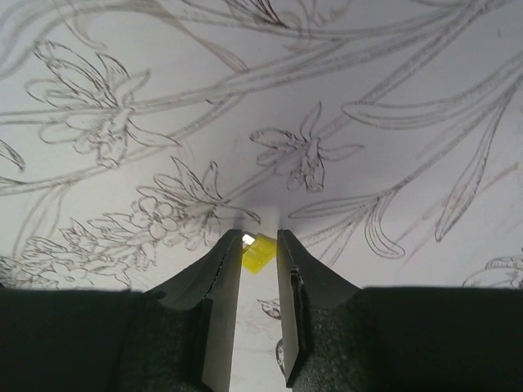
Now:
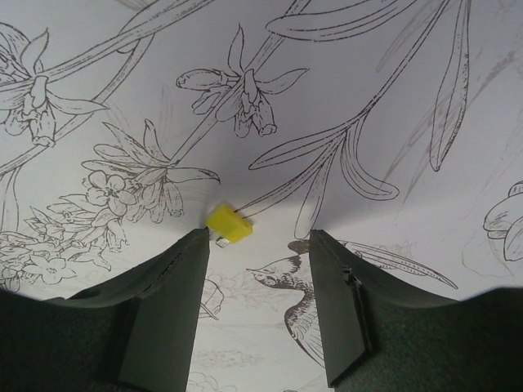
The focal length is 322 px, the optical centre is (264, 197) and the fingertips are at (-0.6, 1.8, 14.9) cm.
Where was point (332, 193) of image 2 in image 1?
[351, 247]
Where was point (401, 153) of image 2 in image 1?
[415, 224]
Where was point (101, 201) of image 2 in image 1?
[144, 223]
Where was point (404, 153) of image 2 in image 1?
[417, 224]
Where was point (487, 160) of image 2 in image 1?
[477, 239]
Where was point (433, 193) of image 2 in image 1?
[430, 258]
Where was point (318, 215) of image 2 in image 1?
[334, 263]
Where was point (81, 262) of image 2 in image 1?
[102, 275]
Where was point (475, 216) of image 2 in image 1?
[456, 280]
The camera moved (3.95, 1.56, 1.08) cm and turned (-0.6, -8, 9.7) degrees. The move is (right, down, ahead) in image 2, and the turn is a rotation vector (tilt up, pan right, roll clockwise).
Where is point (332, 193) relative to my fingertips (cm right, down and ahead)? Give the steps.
Same point in image 1: (351, 247)
Lens distortion: small
Corrected for the turn = (351, 247) rotated by (0.6, 8, -9.7) degrees = (409, 226)
Shift in x = 409 - 332 = 77 px
Pixels from centre = 409 - 264 = 145 px
Depth = (focal length * move right - pixels from centre * move ahead) / shift = (322 * 3.95 - 145 * 1.08) / 77 = (1271.9 - 156.6) / 77 = 1115.3 / 77 = 14.5 cm
Right of the camera = (x - centre x) * depth / focal length = (332 - 264) * 14.5 / 322 = 3.1 cm
Down from the camera = (y - centre y) * depth / focal length = (193 - 197) * 14.5 / 322 = -0.2 cm
Offset = (right, down, depth) - fingertips = (3.1, -0.2, 14.5) - (-0.6, 1.8, 14.9) = (3.7, -2.0, -0.4) cm
Between the fingers? maybe
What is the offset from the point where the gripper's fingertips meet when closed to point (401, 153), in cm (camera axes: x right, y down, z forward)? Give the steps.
Same point in image 1: (415, 224)
Lens distortion: small
Corrected for the turn = (415, 224) rotated by (0.6, 8, -9.7) degrees = (476, 191)
Shift in x = 476 - 401 = 75 px
Pixels from centre = 476 - 264 = 212 px
Depth = (focal length * move right - pixels from centre * move ahead) / shift = (322 * 3.95 - 212 * 1.08) / 75 = (1271.9 - 228.96) / 75 = 1042.94 / 75 = 13.9 cm
Right of the camera = (x - centre x) * depth / focal length = (401 - 264) * 13.9 / 322 = 5.9 cm
Down from the camera = (y - centre y) * depth / focal length = (153 - 197) * 13.9 / 322 = -1.9 cm
Offset = (right, down, depth) - fingertips = (5.9, -1.9, 13.9) - (-0.6, 1.8, 14.9) = (6.5, -3.7, -1.0) cm
Between the fingers? no
